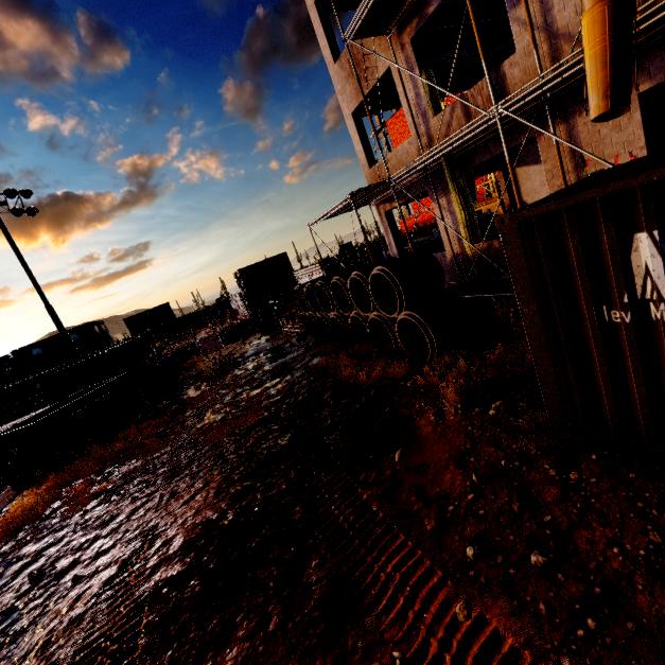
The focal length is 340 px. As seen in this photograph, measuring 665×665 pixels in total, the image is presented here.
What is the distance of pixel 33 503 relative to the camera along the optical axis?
736 centimetres

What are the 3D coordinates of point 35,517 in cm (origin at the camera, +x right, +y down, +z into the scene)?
(-614, 381, 697)

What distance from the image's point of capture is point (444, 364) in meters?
6.58

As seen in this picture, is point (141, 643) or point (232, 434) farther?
point (232, 434)

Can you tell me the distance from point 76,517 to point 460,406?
7574 mm

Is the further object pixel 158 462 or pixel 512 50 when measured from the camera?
pixel 512 50

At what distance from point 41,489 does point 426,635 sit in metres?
9.94

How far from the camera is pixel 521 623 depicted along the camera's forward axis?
242 centimetres

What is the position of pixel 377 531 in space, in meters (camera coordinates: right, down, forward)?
(0.49, 2.22, 3.78)

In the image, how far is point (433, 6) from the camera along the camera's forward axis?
8884 millimetres

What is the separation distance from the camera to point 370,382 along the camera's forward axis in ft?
24.6

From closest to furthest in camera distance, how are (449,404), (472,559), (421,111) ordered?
1. (472,559)
2. (449,404)
3. (421,111)

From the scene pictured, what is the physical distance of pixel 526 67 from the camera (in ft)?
25.0

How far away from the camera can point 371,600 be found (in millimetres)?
3024

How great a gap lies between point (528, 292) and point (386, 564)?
3.08 meters

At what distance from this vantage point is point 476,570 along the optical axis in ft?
9.55

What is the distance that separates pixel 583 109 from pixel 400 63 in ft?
19.6

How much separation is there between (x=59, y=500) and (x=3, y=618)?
340 centimetres

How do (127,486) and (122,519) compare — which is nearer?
(122,519)

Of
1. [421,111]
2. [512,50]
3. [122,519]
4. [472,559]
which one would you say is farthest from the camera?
[512,50]

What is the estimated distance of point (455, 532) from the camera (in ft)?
11.0

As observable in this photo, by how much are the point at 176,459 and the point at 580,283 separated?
316 inches

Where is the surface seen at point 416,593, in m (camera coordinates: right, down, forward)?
(0.72, 2.24, 2.92)
